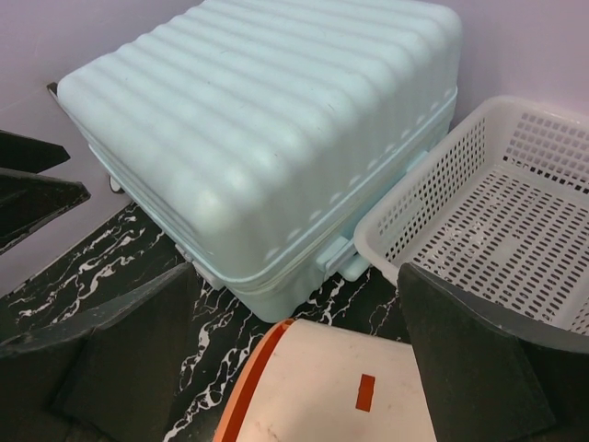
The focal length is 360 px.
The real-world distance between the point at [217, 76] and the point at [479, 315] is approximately 39.5 cm.
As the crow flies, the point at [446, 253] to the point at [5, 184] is 47.5 cm.
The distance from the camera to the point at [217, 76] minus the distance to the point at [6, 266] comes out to -20.4 cm.
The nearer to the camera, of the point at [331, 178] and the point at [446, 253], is the point at [331, 178].
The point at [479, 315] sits 8.8 cm from the camera.
